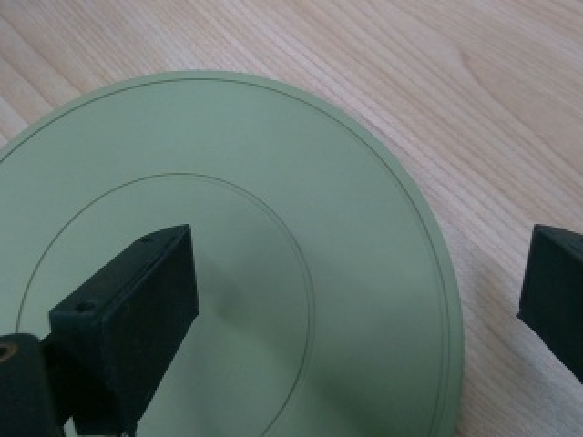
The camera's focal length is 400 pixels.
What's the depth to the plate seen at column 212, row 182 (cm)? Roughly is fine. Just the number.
12

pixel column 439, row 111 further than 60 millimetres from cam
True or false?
True.

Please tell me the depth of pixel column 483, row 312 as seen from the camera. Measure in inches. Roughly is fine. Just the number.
4

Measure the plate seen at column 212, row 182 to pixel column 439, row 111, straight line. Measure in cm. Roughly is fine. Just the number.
8

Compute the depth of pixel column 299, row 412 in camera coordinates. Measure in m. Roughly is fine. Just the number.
0.10

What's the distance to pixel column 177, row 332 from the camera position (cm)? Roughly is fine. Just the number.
8

